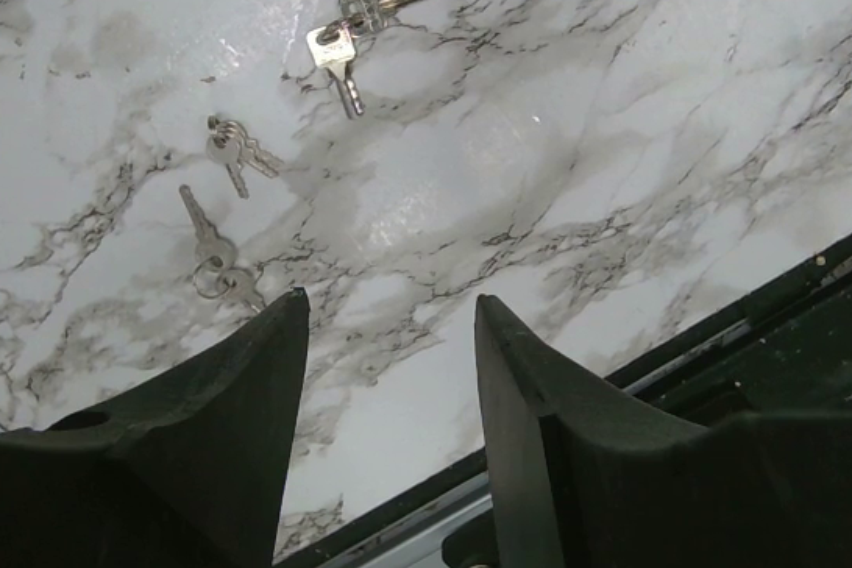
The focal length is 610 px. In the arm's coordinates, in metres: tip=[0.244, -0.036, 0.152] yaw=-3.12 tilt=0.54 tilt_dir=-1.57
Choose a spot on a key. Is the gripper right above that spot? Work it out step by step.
Key: at (331, 46)
Going straight down, the gripper lands at: (400, 174)
Offset right in the image ≈ -0.029 m
Offset up in the image ≈ 0.058 m
Image right, in the arm's axes = (cos(yaw), sin(yaw)) = (cos(-3.12), sin(-3.12)) = (-1.000, -0.022)
Image up, in the arm's axes = (-sin(yaw), cos(yaw)) = (0.022, -1.000)
Move = offset right · image right + offset up · image up = -0.029 · (-1.000, -0.022) + 0.058 · (0.022, -1.000) = (0.030, -0.057) m
Goal = tip + move = (0.244, -0.036) + (0.030, -0.057) = (0.274, -0.093) m
Distance to move = √(0.030² + (-0.057)²) = 0.064 m
Lined up (within 0.02 m)? 0.064 ≥ 0.02, so no
